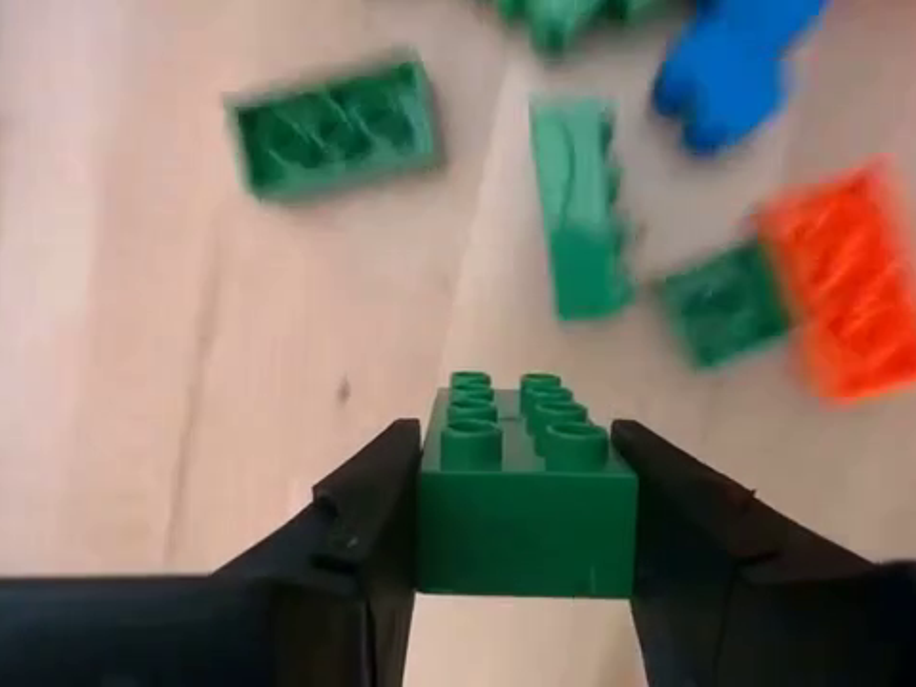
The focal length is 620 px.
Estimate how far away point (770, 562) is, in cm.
6.1
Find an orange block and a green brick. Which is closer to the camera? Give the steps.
Orange block: pixel (831, 228), depth ≈ 17.6 cm
Green brick: pixel (340, 132), depth ≈ 19.9 cm
Compare the depths: 17.6 < 19.9
Closer to the camera: orange block
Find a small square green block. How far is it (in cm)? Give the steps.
Location: (726, 312)
Opposite edges: (675, 329), (775, 284)
Span in the image = √((775 - 675)² + (329 - 284)²) = 110 px
True span ≈ 3.1 cm
Depth = focal length · true span / span in the image = 620 · 3.1 / 110 = 17.5 cm
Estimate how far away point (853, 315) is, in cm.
17.7
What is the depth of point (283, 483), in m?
0.238
